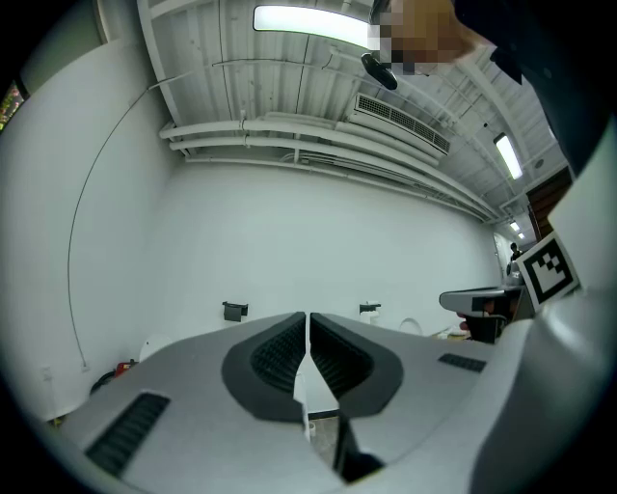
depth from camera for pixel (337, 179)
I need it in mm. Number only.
1594
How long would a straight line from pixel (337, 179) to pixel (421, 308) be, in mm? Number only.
1753
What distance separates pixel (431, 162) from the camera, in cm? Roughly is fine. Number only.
128
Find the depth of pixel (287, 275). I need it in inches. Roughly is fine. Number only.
47
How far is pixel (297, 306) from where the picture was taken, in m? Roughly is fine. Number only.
1.12
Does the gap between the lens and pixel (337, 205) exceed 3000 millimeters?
No.
